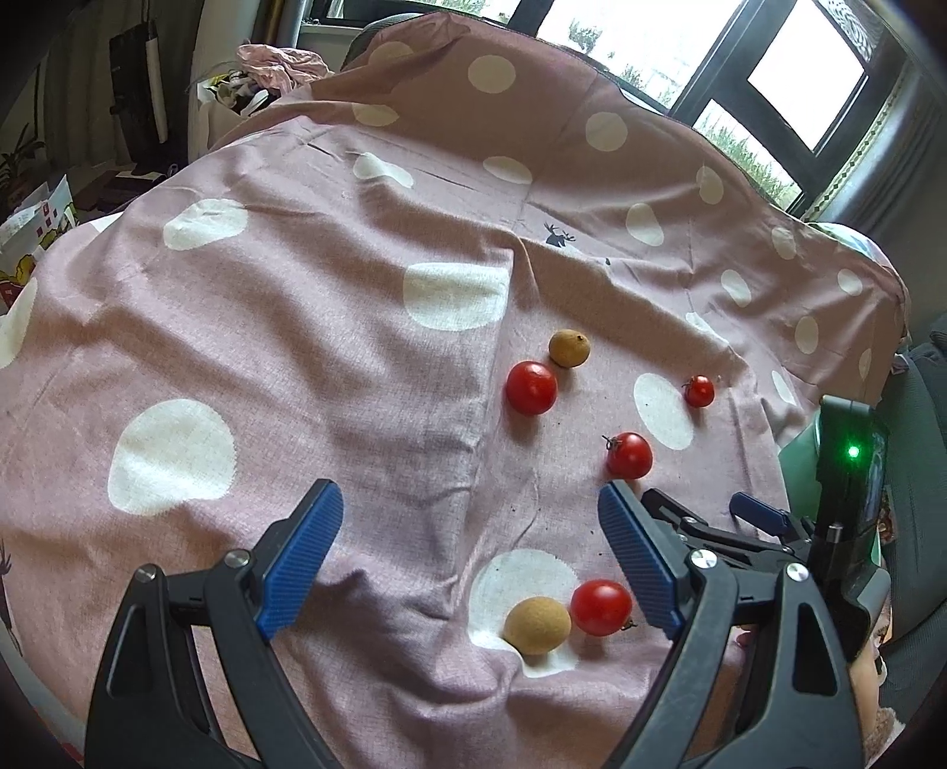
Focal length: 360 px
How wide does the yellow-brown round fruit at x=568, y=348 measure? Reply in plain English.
The yellow-brown round fruit at x=568, y=348 is approximately 27 mm in width.
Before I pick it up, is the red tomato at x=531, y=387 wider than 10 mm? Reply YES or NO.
YES
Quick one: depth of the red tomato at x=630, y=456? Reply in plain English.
The z-distance from the camera to the red tomato at x=630, y=456 is 190 mm.
